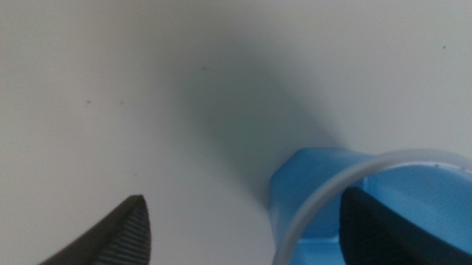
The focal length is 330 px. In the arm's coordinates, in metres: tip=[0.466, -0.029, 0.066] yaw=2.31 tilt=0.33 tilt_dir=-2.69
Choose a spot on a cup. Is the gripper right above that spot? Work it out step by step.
Cup: pixel (310, 183)
Spot straight below the gripper: (238, 186)
Gap right in the image ≈ 0.032 m
Gap up in the image ≈ 0.002 m
Image right, in the arm's axes = (cos(yaw), sin(yaw)) = (cos(2.31), sin(2.31)) = (-0.674, 0.739)
Image up, in the arm's axes = (-sin(yaw), cos(yaw)) = (-0.739, -0.674)
Move = gap right × image right + gap up × image up = 0.032 × (-0.674, 0.739) + 0.002 × (-0.739, -0.674) = (-0.023, 0.022) m
Goal = tip + move = (0.466, -0.029) + (-0.023, 0.022) = (0.443, -0.007) m
Distance to move = √((-0.023)² + 0.022²) = 0.032 m
Lined up (within 0.02 m)? 0.032 ≥ 0.02, so no
